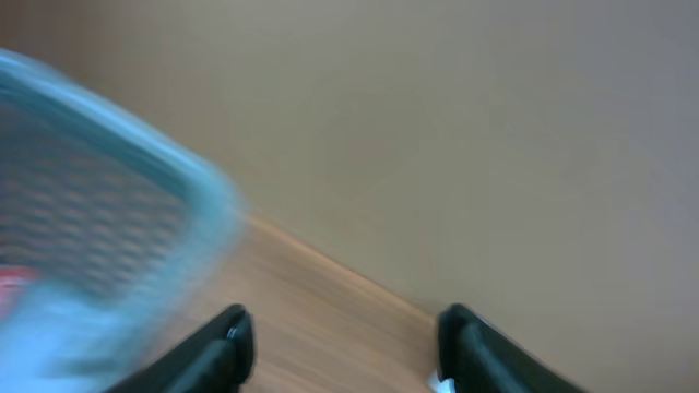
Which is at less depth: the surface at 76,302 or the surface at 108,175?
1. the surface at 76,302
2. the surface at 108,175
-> 2
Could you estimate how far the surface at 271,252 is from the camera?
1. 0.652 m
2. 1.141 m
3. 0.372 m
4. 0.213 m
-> 1
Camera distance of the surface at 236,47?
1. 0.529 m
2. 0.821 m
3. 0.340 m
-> 1
